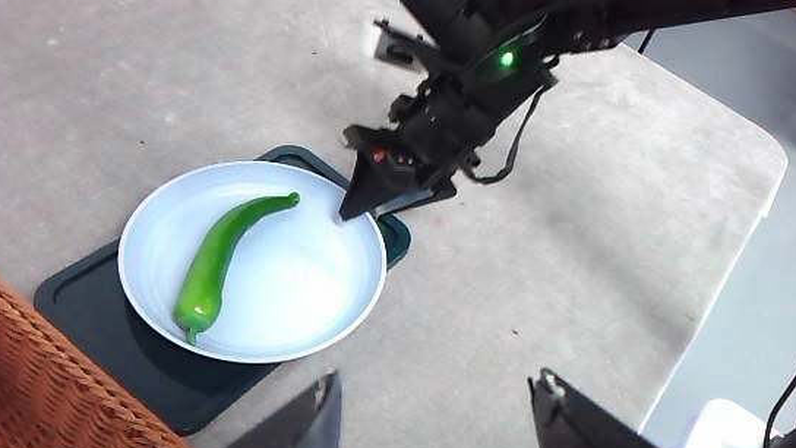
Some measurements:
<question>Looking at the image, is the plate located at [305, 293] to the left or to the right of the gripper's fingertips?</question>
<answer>left</answer>
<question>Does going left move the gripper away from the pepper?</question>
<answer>No</answer>
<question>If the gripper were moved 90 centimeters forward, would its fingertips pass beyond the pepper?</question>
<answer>Yes</answer>
